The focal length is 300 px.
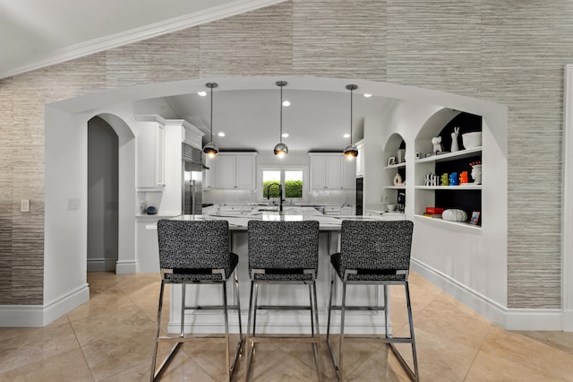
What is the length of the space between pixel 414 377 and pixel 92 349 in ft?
7.87

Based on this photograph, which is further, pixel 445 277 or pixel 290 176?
pixel 290 176

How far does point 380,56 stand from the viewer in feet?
8.65

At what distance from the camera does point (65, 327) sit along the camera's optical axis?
8.82 feet

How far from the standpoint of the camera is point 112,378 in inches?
77.3

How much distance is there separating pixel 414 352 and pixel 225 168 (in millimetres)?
6575

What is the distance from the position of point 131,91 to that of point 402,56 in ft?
8.18

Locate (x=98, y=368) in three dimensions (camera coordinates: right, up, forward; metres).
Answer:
(-1.33, -1.25, 2.09)

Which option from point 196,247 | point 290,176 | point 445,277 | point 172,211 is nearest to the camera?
point 196,247

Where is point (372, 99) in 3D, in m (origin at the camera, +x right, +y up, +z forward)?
(1.61, 1.70, 5.54)

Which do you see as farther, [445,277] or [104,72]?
[445,277]

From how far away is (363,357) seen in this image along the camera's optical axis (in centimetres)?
224

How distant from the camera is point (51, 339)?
2.49 meters

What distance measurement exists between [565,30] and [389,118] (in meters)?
2.93

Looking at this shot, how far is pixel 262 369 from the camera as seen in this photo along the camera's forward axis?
207 cm

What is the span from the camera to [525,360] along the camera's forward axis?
2199 millimetres

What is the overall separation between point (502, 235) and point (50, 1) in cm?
409

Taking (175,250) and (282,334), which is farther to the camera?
(282,334)

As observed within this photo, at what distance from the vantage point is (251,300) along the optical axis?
208 cm

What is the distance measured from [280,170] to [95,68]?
5.58 m

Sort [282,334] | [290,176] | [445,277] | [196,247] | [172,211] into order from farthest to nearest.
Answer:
[290,176] → [172,211] → [445,277] → [282,334] → [196,247]

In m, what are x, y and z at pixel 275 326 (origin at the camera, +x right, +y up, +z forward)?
(-0.10, -1.18, 2.58)

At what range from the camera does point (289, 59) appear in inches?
103
